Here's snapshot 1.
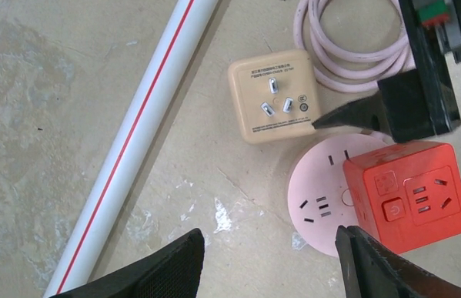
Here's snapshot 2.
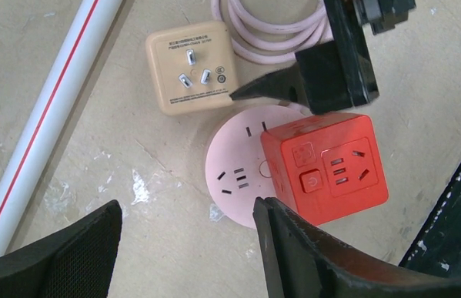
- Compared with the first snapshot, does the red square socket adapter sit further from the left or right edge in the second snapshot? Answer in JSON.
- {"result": "right"}
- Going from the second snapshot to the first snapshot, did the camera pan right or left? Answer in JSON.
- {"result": "left"}
